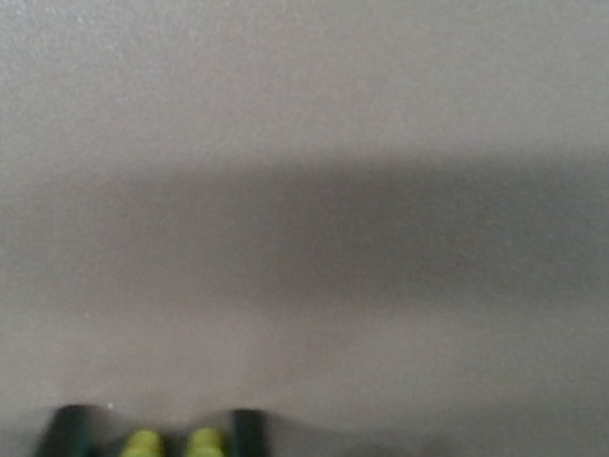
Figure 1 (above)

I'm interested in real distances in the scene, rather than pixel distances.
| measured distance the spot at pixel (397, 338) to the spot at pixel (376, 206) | 1 inch. |
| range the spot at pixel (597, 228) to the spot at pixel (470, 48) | 2 inches. |
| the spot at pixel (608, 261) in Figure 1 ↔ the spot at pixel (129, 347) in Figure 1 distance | 4 inches. |
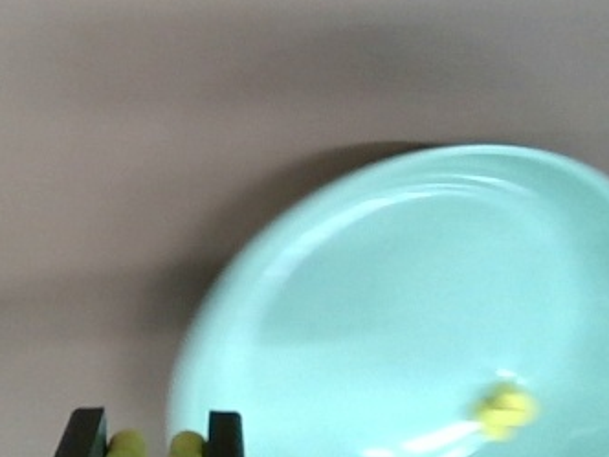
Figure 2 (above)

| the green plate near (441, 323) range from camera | 12 inches. |
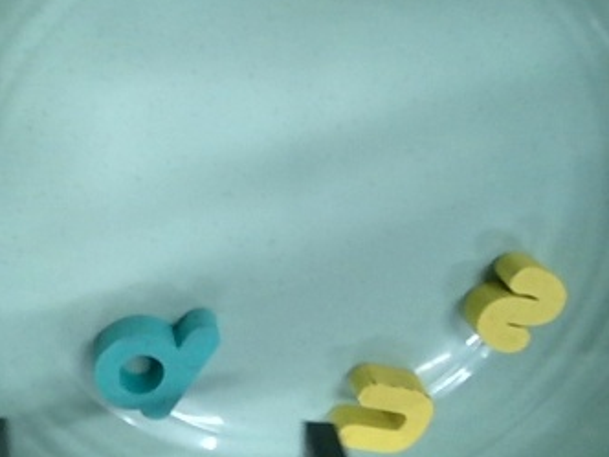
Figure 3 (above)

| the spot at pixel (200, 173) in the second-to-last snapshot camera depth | 10 inches. |
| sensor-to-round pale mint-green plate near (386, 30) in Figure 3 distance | 6 inches. |
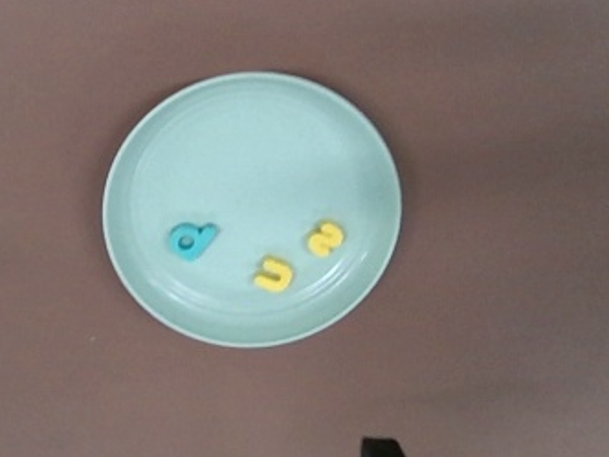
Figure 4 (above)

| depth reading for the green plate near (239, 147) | 19 inches. |
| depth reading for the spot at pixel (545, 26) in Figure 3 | 6 inches. |
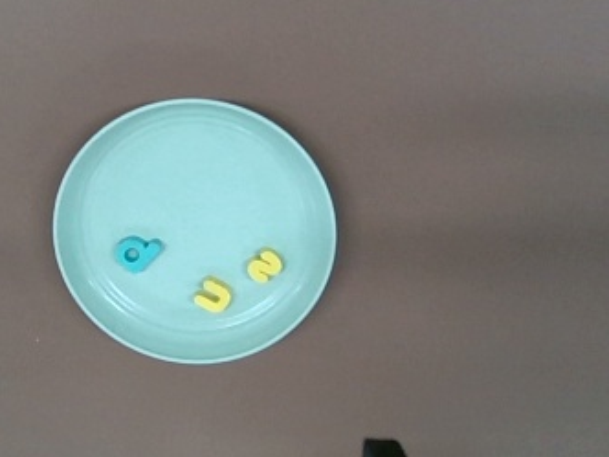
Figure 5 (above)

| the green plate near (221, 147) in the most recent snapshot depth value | 19 inches. |
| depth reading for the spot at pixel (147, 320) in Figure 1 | 6 inches. |
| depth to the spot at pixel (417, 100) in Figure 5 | 19 inches. |
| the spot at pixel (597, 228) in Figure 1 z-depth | 6 inches. |
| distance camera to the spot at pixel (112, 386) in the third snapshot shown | 7 inches. |
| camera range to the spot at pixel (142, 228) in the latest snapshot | 20 inches. |
